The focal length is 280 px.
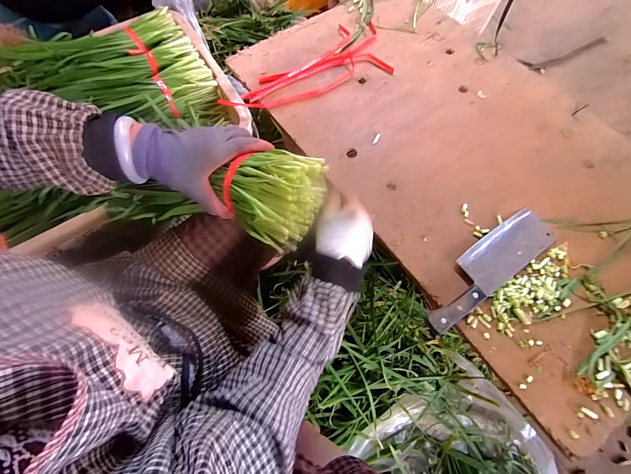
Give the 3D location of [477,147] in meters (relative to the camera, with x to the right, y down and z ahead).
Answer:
(0.301, -0.166, 0.527)

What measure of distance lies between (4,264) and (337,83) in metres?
0.576

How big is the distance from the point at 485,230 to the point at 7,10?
1506 millimetres

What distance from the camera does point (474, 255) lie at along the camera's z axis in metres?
0.447

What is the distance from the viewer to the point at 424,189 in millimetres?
501

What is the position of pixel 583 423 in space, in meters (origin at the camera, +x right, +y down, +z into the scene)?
(0.363, 0.251, 0.384)

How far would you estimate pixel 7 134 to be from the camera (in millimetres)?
273

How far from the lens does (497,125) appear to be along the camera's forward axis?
0.545 m

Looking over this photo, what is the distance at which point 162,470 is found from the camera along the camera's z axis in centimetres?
19.0

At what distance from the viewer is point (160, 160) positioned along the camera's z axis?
0.327 metres

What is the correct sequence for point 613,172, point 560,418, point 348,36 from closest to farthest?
point 560,418 < point 613,172 < point 348,36

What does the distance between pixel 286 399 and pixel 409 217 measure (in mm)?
333

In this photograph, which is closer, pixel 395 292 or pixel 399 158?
pixel 399 158

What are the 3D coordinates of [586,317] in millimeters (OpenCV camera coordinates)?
(408, 121, 427)

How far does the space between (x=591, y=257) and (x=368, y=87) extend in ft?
1.646

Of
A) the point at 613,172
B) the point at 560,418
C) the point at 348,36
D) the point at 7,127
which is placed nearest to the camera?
the point at 7,127

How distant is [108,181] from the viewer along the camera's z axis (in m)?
0.330

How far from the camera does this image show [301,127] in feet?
1.813

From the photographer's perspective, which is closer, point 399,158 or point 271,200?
point 271,200

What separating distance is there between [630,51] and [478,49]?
1229 millimetres

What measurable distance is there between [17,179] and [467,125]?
26.84 inches

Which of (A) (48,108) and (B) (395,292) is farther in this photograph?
(B) (395,292)

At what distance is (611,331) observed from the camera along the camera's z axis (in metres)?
0.419
